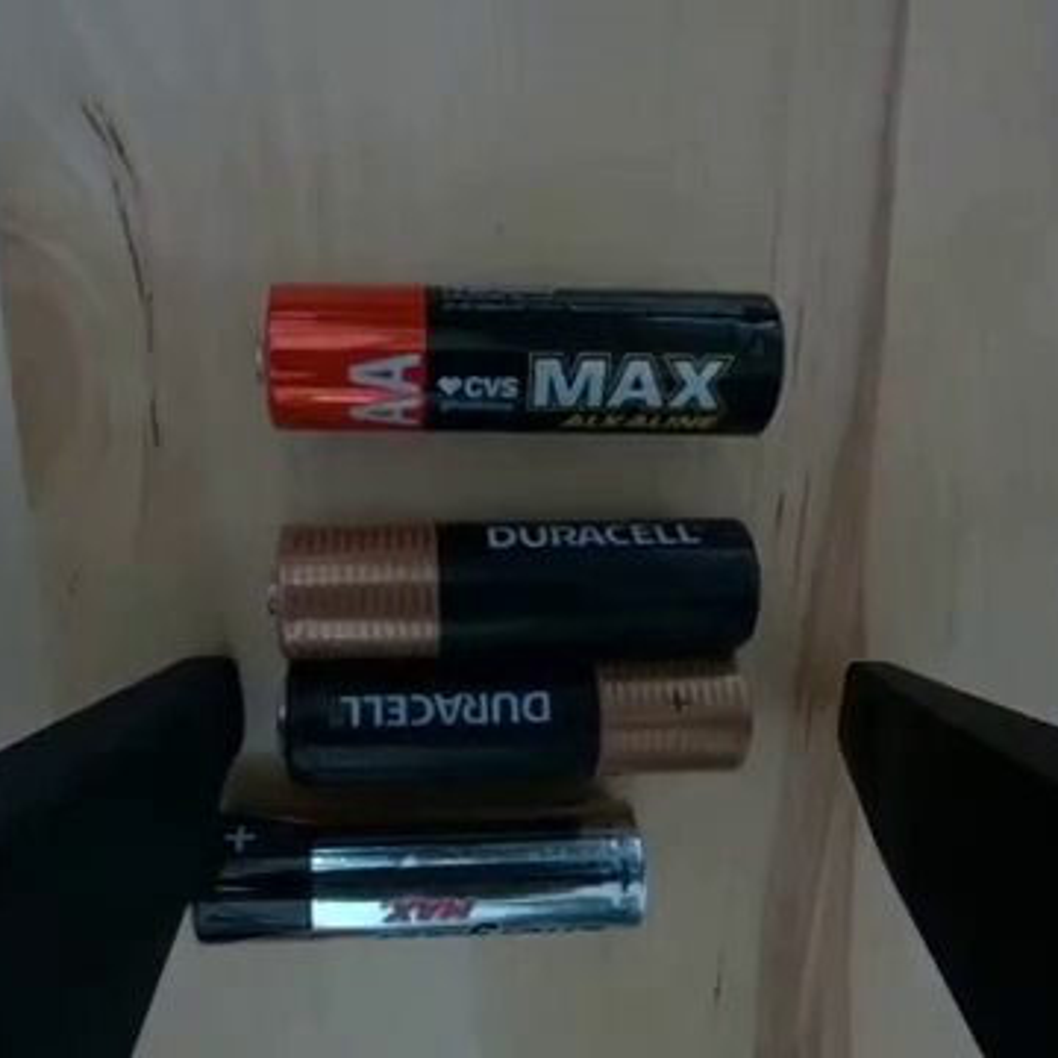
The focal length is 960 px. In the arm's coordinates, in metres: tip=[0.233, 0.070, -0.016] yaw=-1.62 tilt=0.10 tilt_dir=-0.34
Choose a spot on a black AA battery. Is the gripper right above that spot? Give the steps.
Black AA battery: at (548, 589)
Going straight down, the gripper lands at: (535, 698)
Offset right in the image ≈ 0.000 m
Offset up in the image ≈ 0.016 m
Image right, in the arm's axes = (cos(yaw), sin(yaw)) = (cos(-1.62), sin(-1.62)) = (-0.049, -0.999)
Image up, in the arm's axes = (-sin(yaw), cos(yaw)) = (0.999, -0.049)
Move = offset right × image right + offset up × image up = 0.000 × (-0.049, -0.999) + 0.016 × (0.999, -0.049) = (0.016, -0.001) m
Target = tip + move = (0.233, 0.070) + (0.016, -0.001) = (0.249, 0.069) m
Length of the move = √(0.016² + (-0.001)²) = 0.016 m
Lined up (within 0.02 m)? 0.016 < 0.02, so yes
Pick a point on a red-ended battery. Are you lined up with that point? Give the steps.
Red-ended battery: at (386, 357)
Going straight down, the gripper lands at: (535, 698)
Offset right in the image ≈ -0.016 m
Offset up in the image ≈ 0.039 m
Image right, in the arm's axes = (cos(yaw), sin(yaw)) = (cos(-1.62), sin(-1.62)) = (-0.049, -0.999)
Image up, in the arm's axes = (-sin(yaw), cos(yaw)) = (0.999, -0.049)
Move = offset right × image right + offset up × image up = -0.016 × (-0.049, -0.999) + 0.039 × (0.999, -0.049) = (0.040, 0.014) m
Target = tip + move = (0.233, 0.070) + (0.040, 0.014) = (0.273, 0.084) m
Length of the move = √(0.040² + 0.014²) = 0.042 m
Lined up (within 0.02 m)? 0.042 ≥ 0.02, so no
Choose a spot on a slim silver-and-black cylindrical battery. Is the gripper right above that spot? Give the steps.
Slim silver-and-black cylindrical battery: at (477, 877)
Going straight down, the gripper lands at: (535, 698)
Offset right in the image ≈ -0.006 m
Offset up in the image ≈ -0.016 m
Image right, in the arm's axes = (cos(yaw), sin(yaw)) = (cos(-1.62), sin(-1.62)) = (-0.049, -0.999)
Image up, in the arm's axes = (-sin(yaw), cos(yaw)) = (0.999, -0.049)
Move = offset right × image right + offset up × image up = -0.006 × (-0.049, -0.999) + (-0.016) × (0.999, -0.049) = (-0.016, 0.007) m
Target = tip + move = (0.233, 0.070) + (-0.016, 0.007) = (0.217, 0.077) m
Length of the move = √((-0.016)² + 0.007²) = 0.017 m
Lined up (within 0.02 m)? 0.017 < 0.02, so yes
